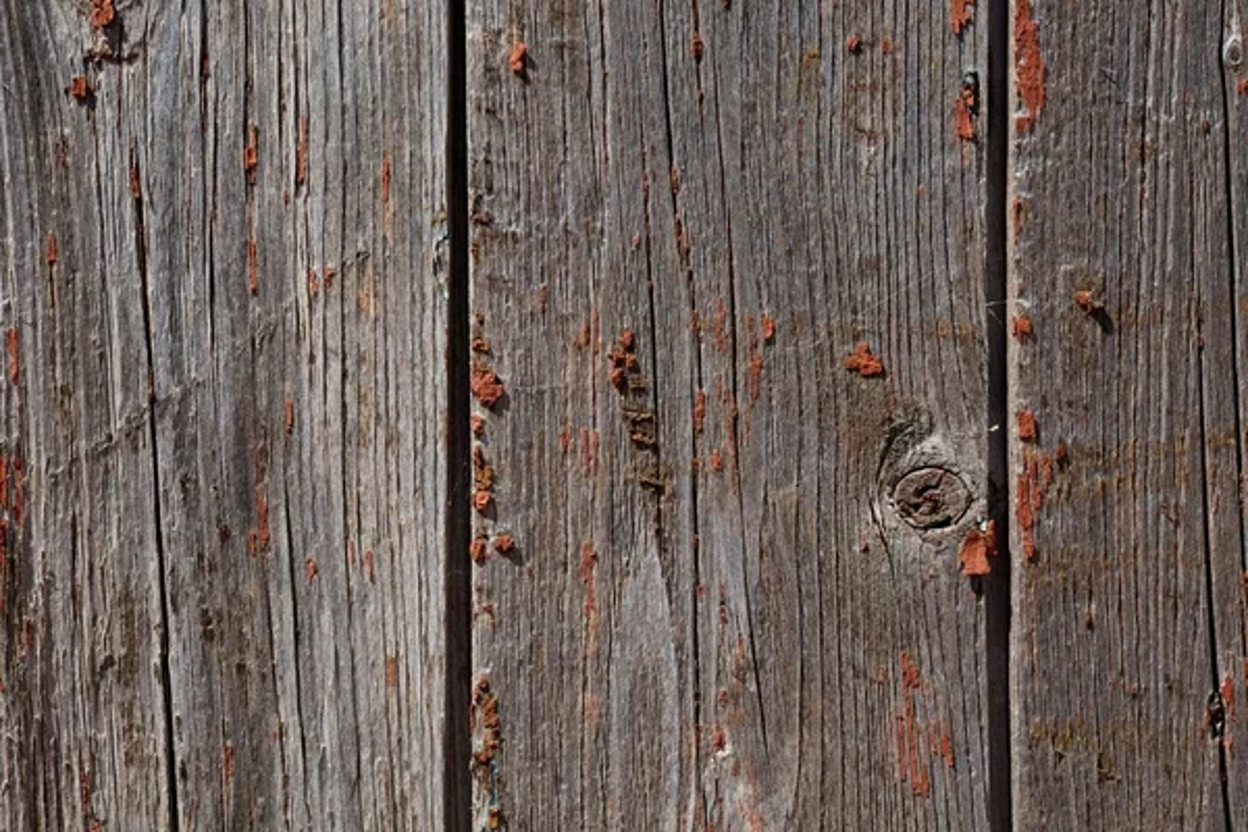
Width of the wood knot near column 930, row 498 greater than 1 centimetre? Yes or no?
yes
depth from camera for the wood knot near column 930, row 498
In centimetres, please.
roughly 59.4 centimetres
